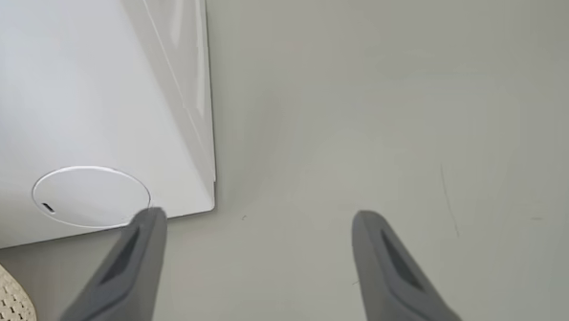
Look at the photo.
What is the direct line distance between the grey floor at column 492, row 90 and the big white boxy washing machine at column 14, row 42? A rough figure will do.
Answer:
A straight line from the grey floor at column 492, row 90 to the big white boxy washing machine at column 14, row 42 would be 0.47m long.
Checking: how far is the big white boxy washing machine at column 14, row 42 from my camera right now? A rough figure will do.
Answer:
The scene depth at the big white boxy washing machine at column 14, row 42 is 0.28m.
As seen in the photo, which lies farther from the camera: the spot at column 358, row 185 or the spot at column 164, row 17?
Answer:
From the camera's viewpoint, the farther of the spot at column 358, row 185 and the spot at column 164, row 17 is the spot at column 358, row 185.
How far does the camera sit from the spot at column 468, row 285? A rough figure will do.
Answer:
Looking through the camera, the spot at column 468, row 285 is about 0.42m away.
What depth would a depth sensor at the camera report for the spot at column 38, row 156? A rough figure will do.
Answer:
From where the picture was taken, the spot at column 38, row 156 is about 0.37m away.
